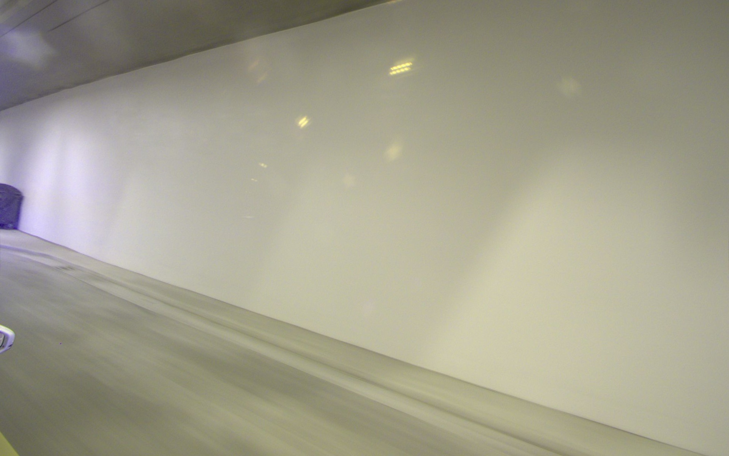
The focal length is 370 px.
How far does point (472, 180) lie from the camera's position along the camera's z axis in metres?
4.19

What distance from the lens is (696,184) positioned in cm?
316

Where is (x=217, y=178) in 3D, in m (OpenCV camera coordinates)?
(-2.63, -1.02, 6.63)

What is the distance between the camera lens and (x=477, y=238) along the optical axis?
162 inches

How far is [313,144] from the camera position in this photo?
545cm

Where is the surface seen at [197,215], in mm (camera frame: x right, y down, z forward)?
(-3112, -400, 6906)

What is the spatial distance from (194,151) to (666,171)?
7045 millimetres

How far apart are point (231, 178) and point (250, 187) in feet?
1.65

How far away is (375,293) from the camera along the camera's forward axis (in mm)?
4738

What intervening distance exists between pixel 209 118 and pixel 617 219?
652 cm

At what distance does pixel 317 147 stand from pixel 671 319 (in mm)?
4390

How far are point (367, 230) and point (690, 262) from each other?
3.23 m

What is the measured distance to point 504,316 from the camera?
154 inches

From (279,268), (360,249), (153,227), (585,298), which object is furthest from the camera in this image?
(153,227)

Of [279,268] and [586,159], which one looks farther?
[279,268]

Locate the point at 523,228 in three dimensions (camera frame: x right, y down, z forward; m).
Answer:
(1.62, -0.10, 3.85)

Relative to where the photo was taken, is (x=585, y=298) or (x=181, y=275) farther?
(x=181, y=275)

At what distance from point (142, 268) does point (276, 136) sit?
4.42 metres

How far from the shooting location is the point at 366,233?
16.1 feet

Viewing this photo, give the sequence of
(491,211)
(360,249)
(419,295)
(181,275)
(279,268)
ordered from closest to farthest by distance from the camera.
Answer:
(491,211)
(419,295)
(360,249)
(279,268)
(181,275)

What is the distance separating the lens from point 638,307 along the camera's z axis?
131 inches

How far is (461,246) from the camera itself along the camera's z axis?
4.20 meters

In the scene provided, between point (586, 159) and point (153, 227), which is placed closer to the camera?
point (586, 159)
